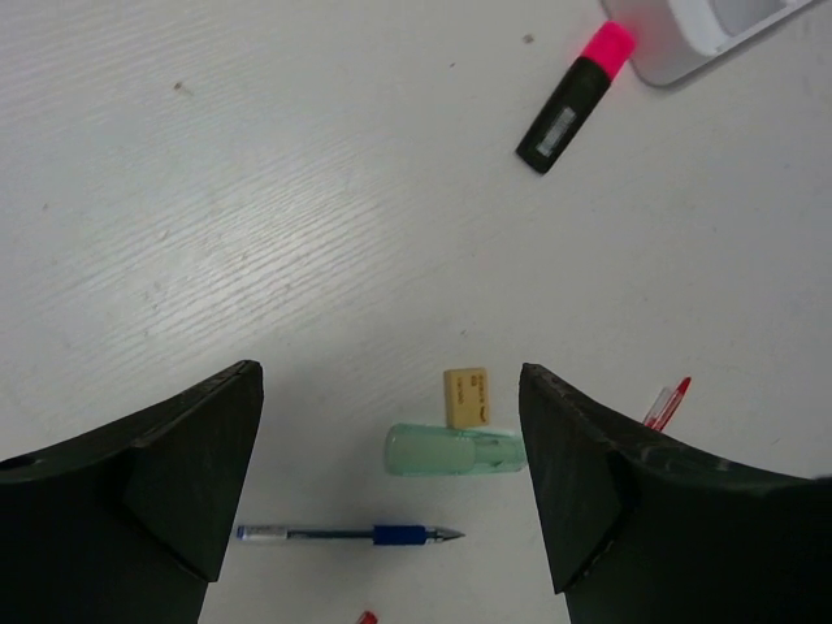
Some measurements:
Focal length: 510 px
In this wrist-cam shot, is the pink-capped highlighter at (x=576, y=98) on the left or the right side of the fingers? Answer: right
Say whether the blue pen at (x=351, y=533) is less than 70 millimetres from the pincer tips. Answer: no
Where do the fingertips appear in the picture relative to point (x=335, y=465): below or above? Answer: above
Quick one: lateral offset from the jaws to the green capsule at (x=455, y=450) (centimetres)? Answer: right by 3.3 centimetres
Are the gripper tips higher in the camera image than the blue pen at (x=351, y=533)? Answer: yes
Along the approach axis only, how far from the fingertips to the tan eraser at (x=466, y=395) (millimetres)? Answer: 66 millimetres
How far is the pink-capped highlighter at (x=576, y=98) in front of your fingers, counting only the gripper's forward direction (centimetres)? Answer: 21.6 centimetres
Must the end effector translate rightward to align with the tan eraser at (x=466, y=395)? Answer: yes
